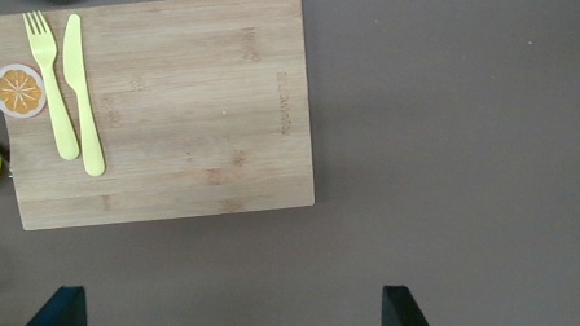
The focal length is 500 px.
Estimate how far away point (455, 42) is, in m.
0.547
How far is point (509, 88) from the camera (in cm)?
56.0
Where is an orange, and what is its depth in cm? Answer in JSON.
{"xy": [17, 88], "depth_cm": 52.2}
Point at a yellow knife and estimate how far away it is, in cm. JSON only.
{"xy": [74, 56], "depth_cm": 51.7}
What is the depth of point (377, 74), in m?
0.551
